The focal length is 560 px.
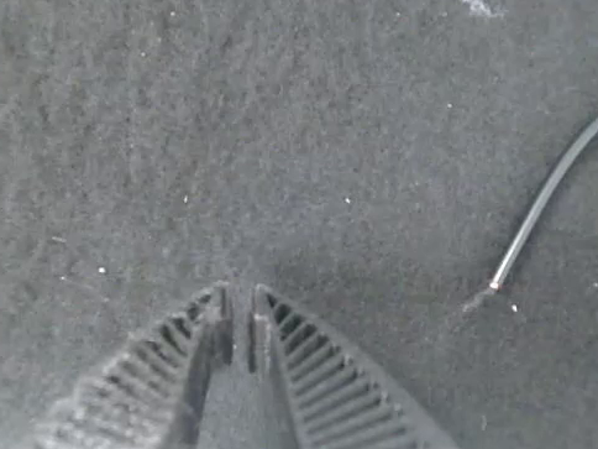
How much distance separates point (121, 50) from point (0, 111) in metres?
0.037

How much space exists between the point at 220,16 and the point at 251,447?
0.345 ft

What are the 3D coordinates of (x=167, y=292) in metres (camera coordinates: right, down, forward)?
(-0.032, 0.016, 0.133)

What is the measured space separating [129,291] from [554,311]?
0.332 ft

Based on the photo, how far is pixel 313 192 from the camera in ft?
0.438

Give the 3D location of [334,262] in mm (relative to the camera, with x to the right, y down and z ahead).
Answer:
(8, 9, 132)

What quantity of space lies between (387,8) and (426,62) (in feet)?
0.056

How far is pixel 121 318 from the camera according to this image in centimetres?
13.8

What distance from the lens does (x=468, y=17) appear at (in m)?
0.142

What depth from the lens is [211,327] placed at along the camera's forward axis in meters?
0.109

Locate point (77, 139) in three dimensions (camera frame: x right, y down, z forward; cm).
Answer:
(-5.8, -2.2, 14.5)

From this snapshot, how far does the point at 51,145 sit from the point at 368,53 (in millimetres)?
85

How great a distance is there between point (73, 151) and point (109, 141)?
1.0 centimetres

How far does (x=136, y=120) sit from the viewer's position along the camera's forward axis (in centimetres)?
14.2

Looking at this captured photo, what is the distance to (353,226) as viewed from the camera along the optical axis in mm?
132

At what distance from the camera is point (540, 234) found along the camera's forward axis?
0.134 metres

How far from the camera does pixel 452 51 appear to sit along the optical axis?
141 millimetres

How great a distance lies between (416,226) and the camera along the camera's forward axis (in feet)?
0.435
